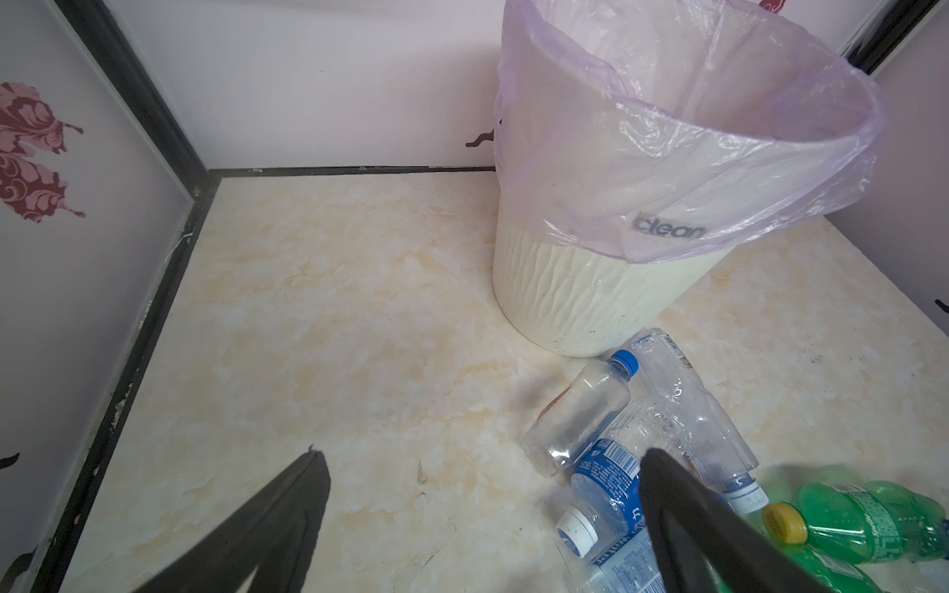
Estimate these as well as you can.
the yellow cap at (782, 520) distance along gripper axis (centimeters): 12.0
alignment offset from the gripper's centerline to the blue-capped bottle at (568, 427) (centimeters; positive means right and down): 9.0, 17.7
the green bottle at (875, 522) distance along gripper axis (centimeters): 11.1
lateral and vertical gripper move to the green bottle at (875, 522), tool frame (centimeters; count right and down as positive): 35.9, 22.9
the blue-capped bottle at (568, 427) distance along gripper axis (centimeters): 16.9
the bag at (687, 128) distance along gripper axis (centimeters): 12.8
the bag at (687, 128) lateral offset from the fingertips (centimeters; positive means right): 11.2
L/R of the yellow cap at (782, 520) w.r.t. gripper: right
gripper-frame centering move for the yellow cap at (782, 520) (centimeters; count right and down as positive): 28.6, 23.9
